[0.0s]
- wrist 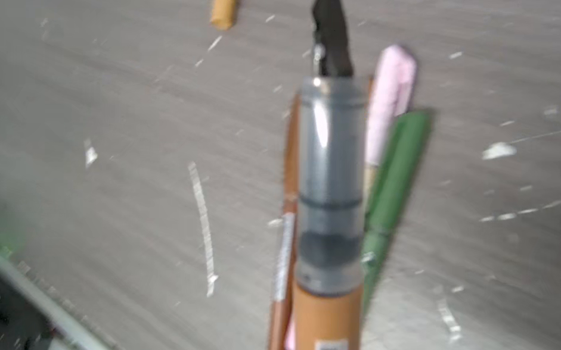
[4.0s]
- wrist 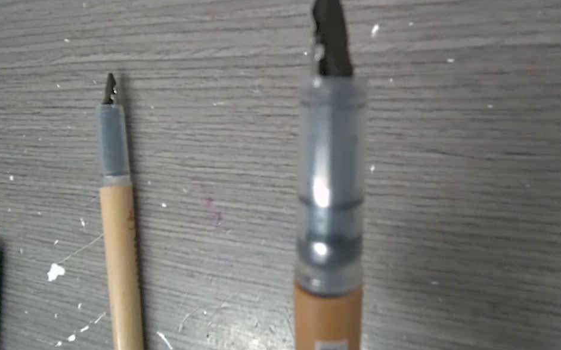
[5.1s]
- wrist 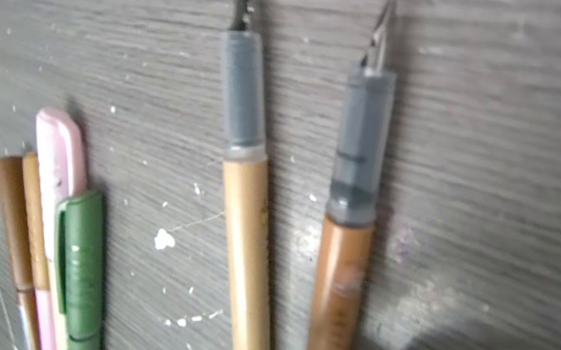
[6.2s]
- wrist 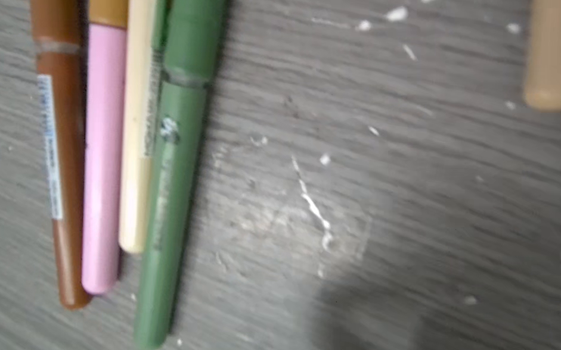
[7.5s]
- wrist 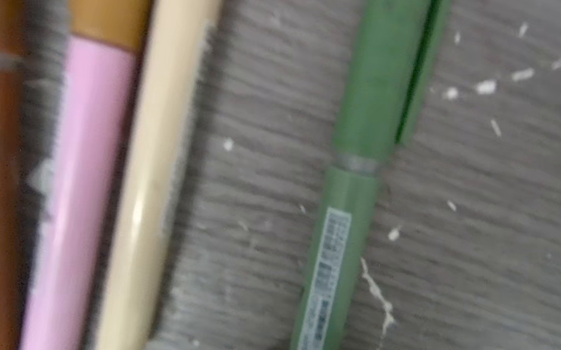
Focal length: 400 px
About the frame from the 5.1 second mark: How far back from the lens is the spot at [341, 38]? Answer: 9.2 cm
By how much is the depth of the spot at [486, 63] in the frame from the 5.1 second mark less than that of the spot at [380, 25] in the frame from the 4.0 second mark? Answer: 5.4 cm
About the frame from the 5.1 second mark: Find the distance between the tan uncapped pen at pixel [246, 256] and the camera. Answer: 10.9 cm
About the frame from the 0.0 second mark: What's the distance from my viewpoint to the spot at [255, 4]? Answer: 25.3 cm
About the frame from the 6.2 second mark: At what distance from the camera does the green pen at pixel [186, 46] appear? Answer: 10.8 cm
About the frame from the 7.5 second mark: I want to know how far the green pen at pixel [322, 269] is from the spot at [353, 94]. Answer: 3.5 cm
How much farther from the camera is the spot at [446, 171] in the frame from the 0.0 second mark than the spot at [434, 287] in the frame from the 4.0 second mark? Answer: 6.4 cm
